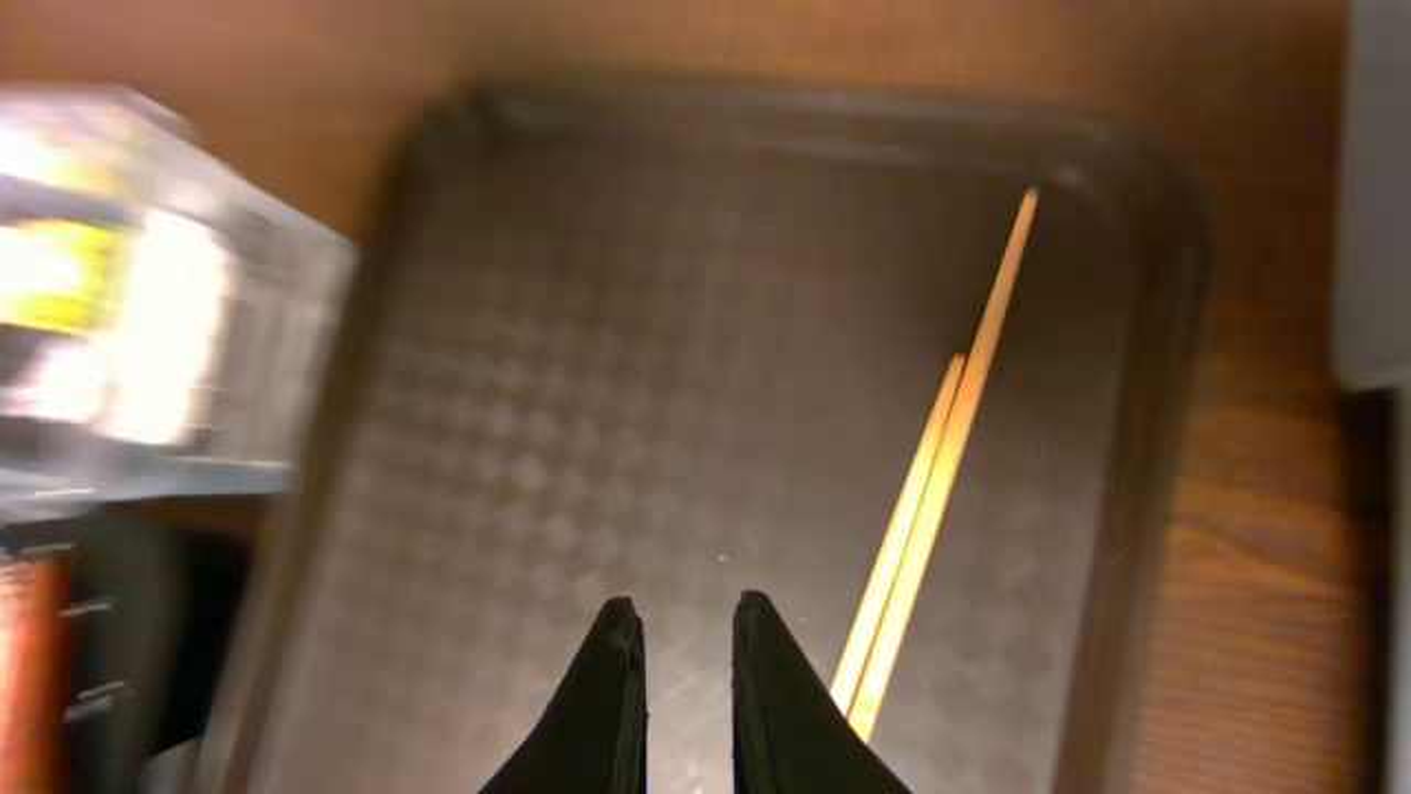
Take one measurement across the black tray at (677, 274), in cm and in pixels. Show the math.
Real span ~ 30.7 cm
Edge pixels: (313, 434), (1175, 445)
Span in pixels = sqrt((1175 - 313)**2 + (445 - 434)**2) = 862 px
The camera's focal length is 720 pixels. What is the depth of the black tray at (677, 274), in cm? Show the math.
Depth = focal length * real span / span in pixels = 720 * 30.7 / 862 = 25.6 cm
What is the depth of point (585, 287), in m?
0.273
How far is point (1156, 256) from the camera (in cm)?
22.0
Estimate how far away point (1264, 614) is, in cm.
20.1
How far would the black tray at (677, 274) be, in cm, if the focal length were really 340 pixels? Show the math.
Depth = focal length * real span / span in pixels = 340 * 30.7 / 862 = 12.1 cm
